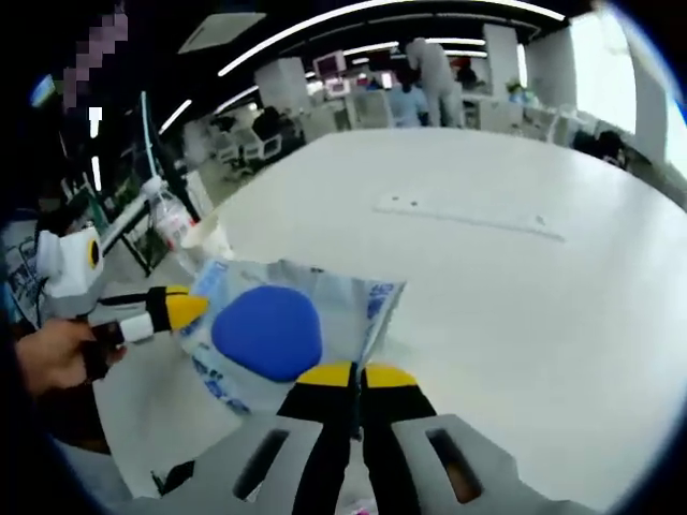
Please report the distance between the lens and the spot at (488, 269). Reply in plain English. The camera sees the spot at (488, 269) at a depth of 0.21 m.
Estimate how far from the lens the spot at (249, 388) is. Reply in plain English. From the viewpoint of this photo, the spot at (249, 388) is 0.13 m away.
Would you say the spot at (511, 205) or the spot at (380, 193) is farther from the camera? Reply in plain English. Of the spot at (511, 205) and the spot at (380, 193), the one with the larger depth is the spot at (380, 193).
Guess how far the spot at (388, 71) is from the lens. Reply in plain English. Along the camera's viewing axis, the spot at (388, 71) is 2.18 m out.
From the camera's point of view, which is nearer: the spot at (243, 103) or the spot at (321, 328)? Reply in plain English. Out of the spot at (243, 103) and the spot at (321, 328), closest to the camera is the spot at (321, 328).
